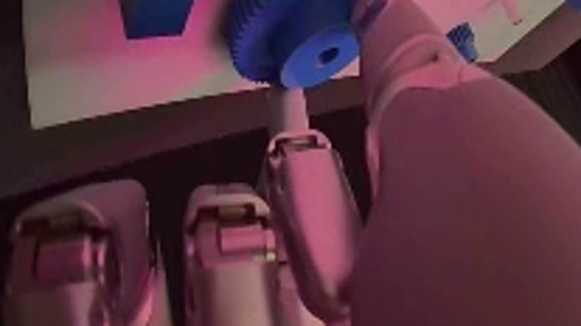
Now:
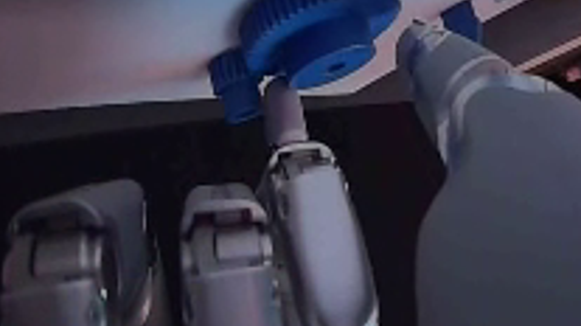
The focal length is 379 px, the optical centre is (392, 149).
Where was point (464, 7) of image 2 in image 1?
out of view
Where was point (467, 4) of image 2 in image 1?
out of view
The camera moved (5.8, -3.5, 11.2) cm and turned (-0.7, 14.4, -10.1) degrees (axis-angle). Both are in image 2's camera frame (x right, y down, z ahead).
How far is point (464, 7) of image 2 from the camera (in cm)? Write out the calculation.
Same point in image 1: out of view, so can't triangulate
Depth by eye ≈ 19.8 cm
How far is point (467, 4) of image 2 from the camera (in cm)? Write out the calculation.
Same point in image 1: out of view, so can't triangulate
Depth by eye ≈ 19.8 cm
